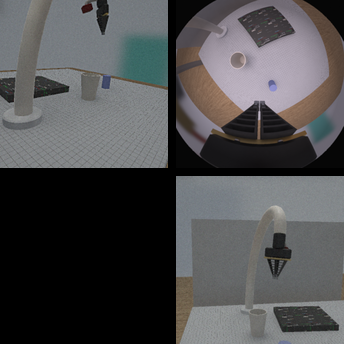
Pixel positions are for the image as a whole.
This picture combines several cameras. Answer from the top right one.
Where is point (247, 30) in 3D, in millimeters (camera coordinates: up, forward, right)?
(280, 207, -65)

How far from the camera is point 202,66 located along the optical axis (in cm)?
94.0

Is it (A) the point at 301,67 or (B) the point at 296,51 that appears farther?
(A) the point at 301,67

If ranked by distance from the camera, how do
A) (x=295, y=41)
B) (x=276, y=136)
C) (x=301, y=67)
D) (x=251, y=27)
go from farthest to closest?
(x=301, y=67) > (x=295, y=41) > (x=251, y=27) > (x=276, y=136)

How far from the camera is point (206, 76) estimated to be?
104.9 centimetres

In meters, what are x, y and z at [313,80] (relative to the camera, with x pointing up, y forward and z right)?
(0.028, 0.339, 0.437)

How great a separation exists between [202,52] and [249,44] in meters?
0.42

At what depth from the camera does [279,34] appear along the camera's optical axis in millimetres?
216

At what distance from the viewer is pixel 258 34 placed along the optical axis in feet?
0.72

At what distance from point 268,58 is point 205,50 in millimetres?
494

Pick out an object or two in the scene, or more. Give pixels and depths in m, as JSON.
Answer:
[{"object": "cylinder", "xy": [272, 86], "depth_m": 0.294}, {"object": "box", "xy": [266, 25], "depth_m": 0.195}, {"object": "cup", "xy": [238, 60], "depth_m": 0.284}]

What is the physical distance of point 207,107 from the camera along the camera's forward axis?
1.64m

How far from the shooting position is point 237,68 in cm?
23.1

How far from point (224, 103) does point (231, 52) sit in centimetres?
158.4

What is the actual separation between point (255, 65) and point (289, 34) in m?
0.29

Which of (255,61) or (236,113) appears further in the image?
(236,113)

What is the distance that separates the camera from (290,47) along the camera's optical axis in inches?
10.26

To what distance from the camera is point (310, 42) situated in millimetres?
222
